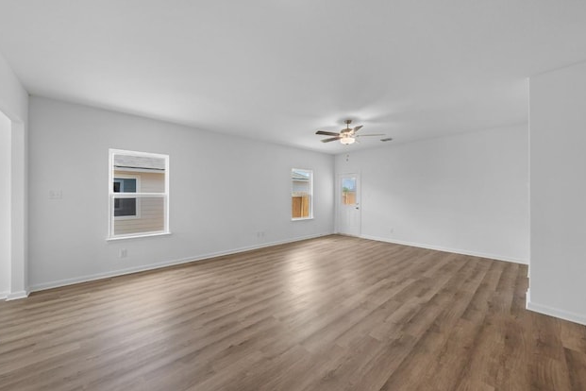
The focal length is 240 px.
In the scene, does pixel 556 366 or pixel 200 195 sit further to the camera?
pixel 200 195

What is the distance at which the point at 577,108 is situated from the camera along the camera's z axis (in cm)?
256

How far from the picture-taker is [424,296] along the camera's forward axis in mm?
3098

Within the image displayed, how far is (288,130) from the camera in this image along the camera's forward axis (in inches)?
198

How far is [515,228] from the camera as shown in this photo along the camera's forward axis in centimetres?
471

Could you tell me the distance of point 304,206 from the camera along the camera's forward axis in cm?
731

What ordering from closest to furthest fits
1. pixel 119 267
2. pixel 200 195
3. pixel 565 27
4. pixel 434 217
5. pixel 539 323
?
pixel 565 27
pixel 539 323
pixel 119 267
pixel 200 195
pixel 434 217

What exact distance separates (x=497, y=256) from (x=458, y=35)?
4729mm

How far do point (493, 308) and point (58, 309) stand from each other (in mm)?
4996

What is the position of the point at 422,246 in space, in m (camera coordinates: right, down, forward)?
(3.20, 1.24, 5.94)

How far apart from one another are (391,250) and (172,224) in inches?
187

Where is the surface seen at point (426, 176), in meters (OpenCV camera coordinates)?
(3.27, -0.48, 5.88)

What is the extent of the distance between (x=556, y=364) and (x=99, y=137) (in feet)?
19.2

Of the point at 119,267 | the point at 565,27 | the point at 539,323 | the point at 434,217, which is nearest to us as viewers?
the point at 565,27

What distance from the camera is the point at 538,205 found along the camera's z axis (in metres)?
2.77

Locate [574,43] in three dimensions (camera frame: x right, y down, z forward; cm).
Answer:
(259, -140, 221)

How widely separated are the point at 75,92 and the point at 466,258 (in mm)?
7235

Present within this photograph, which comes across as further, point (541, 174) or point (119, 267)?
point (119, 267)

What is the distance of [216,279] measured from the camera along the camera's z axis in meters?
3.68

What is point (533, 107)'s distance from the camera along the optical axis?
280 centimetres

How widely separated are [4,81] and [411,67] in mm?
4205

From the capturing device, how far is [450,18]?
1.86 metres
